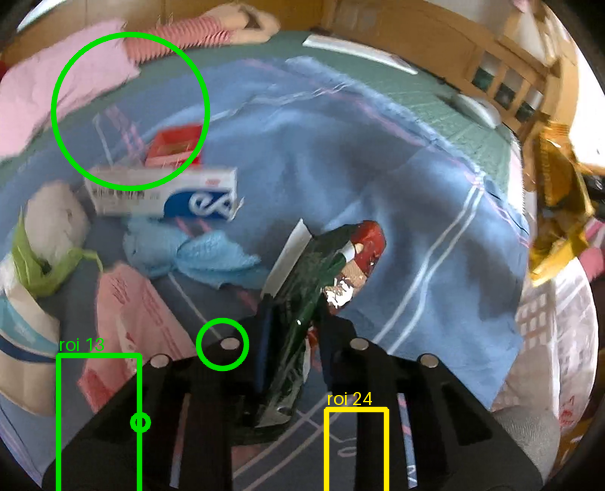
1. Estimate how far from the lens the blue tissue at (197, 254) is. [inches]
5.5 inches
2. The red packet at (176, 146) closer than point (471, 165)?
Yep
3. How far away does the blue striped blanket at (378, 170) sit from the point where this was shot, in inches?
9.1 inches
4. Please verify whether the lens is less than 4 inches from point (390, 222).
Nope
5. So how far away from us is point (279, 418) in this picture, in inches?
3.1 inches
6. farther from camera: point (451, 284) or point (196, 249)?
Point (451, 284)
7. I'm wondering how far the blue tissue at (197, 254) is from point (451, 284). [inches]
7.9 inches
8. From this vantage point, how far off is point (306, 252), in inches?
5.1 inches
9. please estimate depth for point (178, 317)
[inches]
5.1 inches
